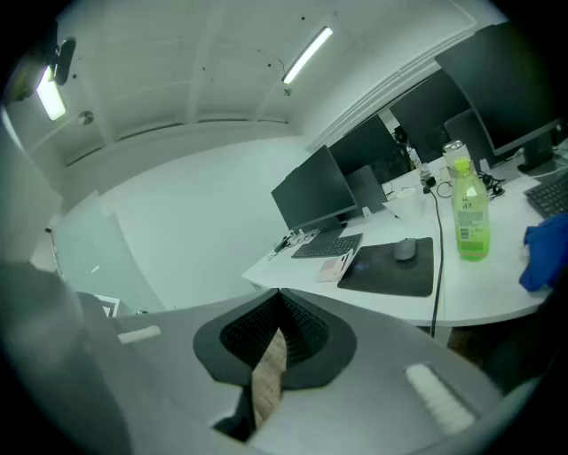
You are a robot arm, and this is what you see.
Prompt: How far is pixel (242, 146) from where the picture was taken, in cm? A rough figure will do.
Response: approx. 229 centimeters

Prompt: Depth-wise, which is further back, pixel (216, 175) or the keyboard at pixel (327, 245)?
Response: pixel (216, 175)

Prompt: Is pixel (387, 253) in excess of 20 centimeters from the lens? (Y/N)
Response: Y

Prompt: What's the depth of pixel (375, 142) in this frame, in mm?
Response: approx. 591 millimeters

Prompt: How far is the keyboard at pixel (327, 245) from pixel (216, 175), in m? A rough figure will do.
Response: approx. 1.98 meters

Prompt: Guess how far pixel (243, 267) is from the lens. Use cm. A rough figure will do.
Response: approx. 174 centimeters

